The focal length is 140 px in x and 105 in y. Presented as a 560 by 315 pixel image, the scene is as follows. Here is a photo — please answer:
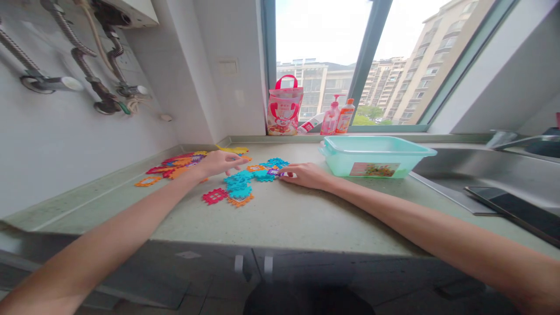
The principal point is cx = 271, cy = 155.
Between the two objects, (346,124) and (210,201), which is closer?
(210,201)

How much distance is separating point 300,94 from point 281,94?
8.8 cm

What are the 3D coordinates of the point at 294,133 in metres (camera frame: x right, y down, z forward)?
(0.126, -0.162, 0.734)

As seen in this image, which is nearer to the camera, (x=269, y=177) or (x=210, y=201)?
(x=210, y=201)

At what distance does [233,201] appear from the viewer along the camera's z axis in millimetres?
321

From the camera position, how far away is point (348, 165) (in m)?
0.382

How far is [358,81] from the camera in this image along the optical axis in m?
0.653

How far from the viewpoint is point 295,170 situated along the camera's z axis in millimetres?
357

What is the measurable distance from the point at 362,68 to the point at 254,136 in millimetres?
663

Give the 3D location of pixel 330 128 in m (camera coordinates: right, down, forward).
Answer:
(0.312, -0.192, 0.711)

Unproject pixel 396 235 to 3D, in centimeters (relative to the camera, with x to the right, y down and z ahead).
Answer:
(21.5, 18.3, 23.2)

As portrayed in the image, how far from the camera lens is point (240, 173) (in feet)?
1.399

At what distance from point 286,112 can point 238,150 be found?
1.017ft

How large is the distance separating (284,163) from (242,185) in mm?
201

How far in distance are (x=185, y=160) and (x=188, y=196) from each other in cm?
22.0

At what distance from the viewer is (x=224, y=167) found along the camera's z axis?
35.7 centimetres

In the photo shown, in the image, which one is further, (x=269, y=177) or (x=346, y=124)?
(x=346, y=124)

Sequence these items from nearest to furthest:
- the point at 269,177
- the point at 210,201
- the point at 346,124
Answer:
the point at 210,201, the point at 269,177, the point at 346,124

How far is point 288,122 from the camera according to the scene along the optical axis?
661 millimetres

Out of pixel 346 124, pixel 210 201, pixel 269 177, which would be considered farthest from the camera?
pixel 346 124

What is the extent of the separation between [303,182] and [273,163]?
0.557ft

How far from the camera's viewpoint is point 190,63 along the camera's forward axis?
0.449m

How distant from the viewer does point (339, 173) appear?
405 mm
